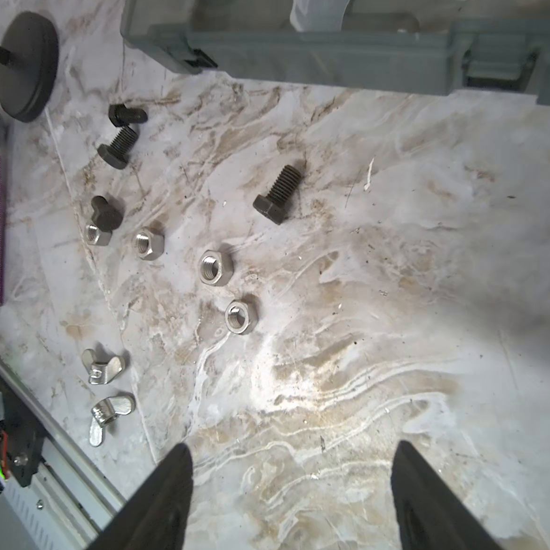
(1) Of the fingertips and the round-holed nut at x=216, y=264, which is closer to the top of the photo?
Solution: The round-holed nut at x=216, y=264.
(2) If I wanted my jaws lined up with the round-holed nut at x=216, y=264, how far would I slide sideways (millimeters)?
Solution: 60 mm to the left.
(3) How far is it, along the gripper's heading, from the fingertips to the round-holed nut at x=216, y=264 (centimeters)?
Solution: About 15.9 cm.
